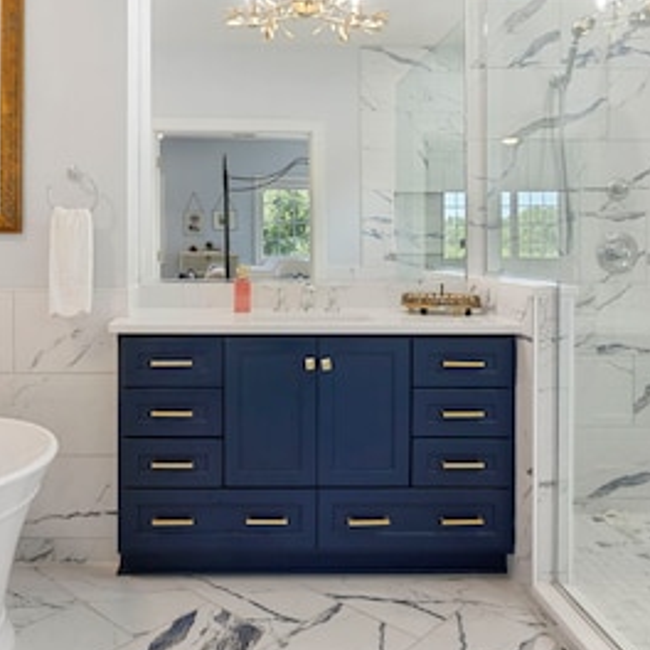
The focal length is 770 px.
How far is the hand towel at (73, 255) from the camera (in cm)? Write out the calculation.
Endpoints: (70, 207), (70, 318)
Physical size ≈ 38.4 cm
Size in the image = 318 − 207 = 111 px
Distance from the camera = focal length × physical size / size in the image = 770 × 38.4 / 111 = 266.4 cm
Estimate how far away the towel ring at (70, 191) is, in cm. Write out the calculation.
Endpoints: (45, 189), (100, 189)
Physical size ≈ 19.9 cm
Size in the image = 100 − 45 = 55 px
Distance from the camera = focal length × physical size / size in the image = 770 × 19.9 / 55 = 278.6 cm
